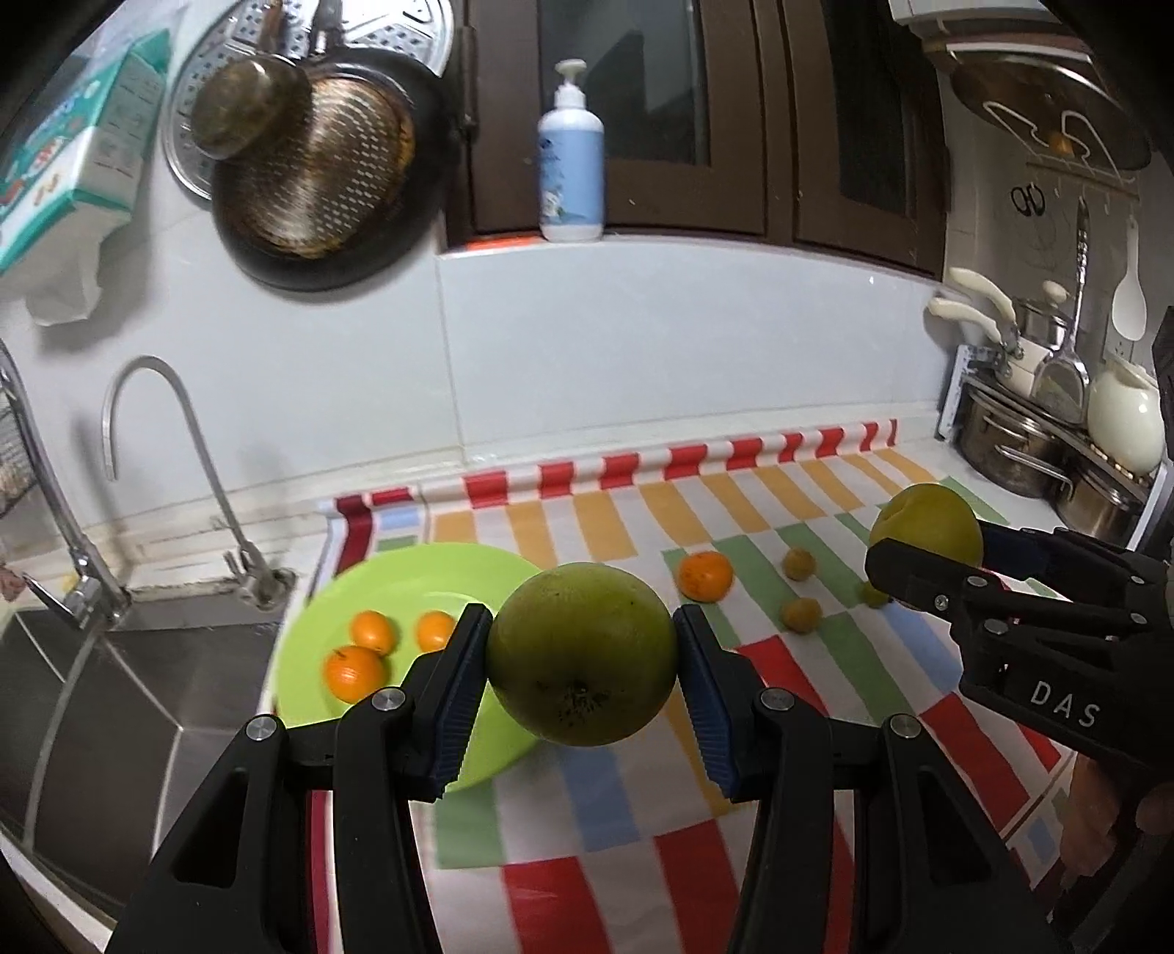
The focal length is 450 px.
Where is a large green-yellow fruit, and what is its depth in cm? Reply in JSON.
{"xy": [580, 654], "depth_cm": 9.4}
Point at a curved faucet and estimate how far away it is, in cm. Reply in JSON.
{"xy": [263, 584], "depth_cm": 34.4}
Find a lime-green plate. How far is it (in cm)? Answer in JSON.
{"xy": [409, 581], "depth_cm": 34.4}
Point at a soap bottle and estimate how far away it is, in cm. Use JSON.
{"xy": [569, 130], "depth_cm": 29.7}
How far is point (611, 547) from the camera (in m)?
0.392
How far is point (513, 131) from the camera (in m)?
0.333
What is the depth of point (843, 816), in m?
0.175
